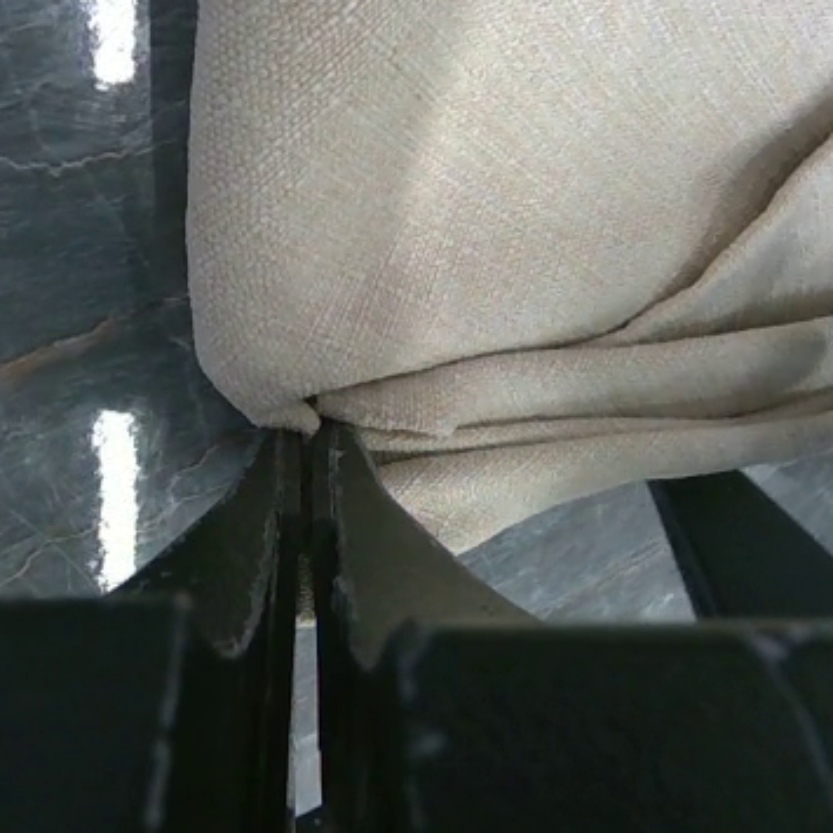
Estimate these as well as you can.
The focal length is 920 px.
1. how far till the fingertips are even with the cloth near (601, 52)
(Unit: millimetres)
approximately 32 millimetres
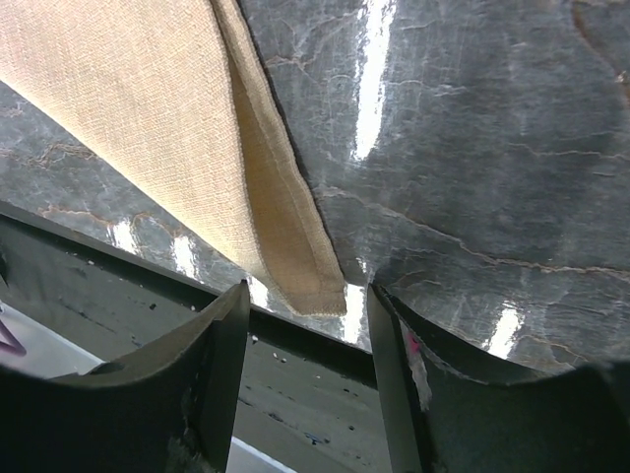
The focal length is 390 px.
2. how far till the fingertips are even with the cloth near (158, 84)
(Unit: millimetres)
approximately 56 millimetres
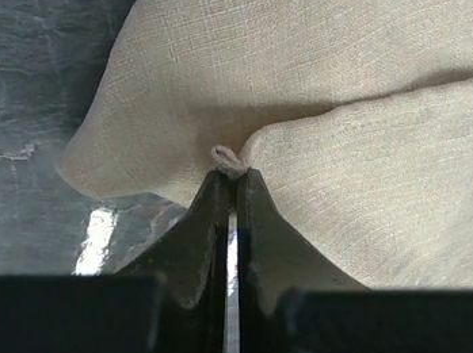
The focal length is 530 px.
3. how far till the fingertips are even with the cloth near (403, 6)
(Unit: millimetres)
approximately 51 millimetres
